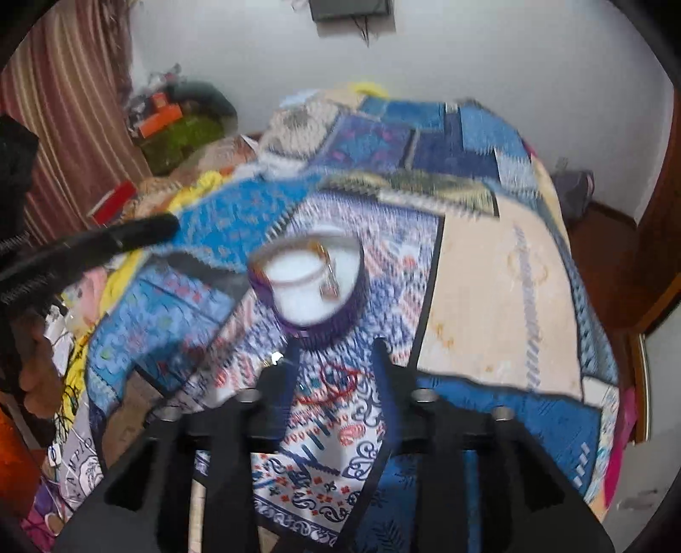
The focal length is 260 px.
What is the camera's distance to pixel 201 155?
1046 millimetres

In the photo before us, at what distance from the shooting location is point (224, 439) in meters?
0.061

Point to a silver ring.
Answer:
(330,287)

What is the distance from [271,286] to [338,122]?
1.872ft

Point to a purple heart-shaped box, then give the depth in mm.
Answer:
(340,317), 186 mm

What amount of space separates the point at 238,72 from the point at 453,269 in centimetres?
179.1

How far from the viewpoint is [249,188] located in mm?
431

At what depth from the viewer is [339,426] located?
0.148m

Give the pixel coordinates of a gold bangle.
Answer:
(297, 279)

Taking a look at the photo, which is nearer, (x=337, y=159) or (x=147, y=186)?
(x=337, y=159)

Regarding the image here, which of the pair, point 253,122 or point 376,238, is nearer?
point 376,238

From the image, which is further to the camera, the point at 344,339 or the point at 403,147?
the point at 403,147

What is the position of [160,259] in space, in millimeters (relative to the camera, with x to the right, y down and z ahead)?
(-225, -29, 292)

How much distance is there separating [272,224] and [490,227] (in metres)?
0.266

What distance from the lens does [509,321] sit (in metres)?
0.190

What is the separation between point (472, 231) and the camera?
26.7 centimetres

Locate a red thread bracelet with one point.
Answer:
[336,378]

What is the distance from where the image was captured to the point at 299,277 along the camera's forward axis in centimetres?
21.3

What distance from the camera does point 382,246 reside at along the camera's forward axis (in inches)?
10.37

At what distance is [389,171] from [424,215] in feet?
0.701

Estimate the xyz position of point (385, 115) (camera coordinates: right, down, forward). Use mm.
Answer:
(152, -470, 628)
